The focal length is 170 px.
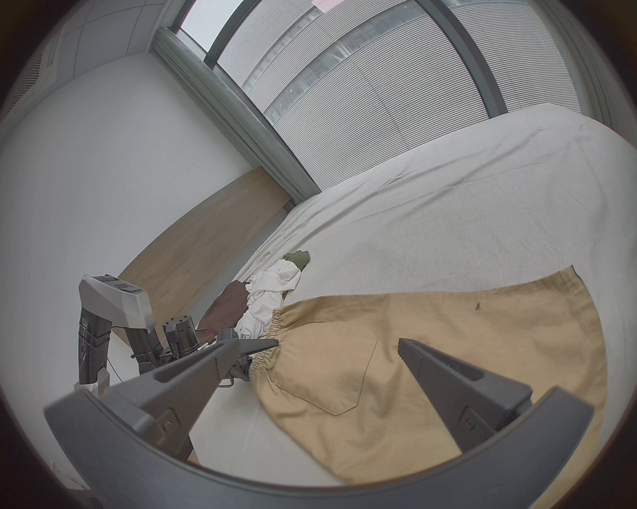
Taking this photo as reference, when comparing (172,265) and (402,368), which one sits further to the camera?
(172,265)

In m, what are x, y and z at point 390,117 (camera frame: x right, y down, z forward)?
(0.438, -0.829, 0.815)

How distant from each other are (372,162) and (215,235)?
1.120 metres

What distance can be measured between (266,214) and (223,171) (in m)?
0.480

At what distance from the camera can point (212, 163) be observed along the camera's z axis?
107.3 cm

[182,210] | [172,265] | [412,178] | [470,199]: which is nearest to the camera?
[470,199]

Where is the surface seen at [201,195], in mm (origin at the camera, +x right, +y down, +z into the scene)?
(-784, -402, 992)

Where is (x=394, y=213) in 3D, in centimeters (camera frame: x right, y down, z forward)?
(20.2, -11.0, 42.0)

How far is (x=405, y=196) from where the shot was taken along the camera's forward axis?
443mm

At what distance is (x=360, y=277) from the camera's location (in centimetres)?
33.9

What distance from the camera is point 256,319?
0.412 metres

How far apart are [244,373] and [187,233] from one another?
36.41 inches

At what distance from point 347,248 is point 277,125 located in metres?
1.269

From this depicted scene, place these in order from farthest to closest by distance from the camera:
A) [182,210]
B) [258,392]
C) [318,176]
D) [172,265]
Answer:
[318,176], [182,210], [172,265], [258,392]

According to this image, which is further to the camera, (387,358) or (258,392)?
(258,392)

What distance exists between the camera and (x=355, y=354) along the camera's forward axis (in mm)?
188

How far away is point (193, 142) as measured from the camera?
971 mm

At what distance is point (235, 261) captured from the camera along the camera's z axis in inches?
40.58

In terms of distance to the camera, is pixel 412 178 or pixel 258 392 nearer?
pixel 258 392

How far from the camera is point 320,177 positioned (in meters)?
1.291

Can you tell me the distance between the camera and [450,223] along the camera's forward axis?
27.2 centimetres

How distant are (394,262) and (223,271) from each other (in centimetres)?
97.3

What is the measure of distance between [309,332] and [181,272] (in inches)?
35.51
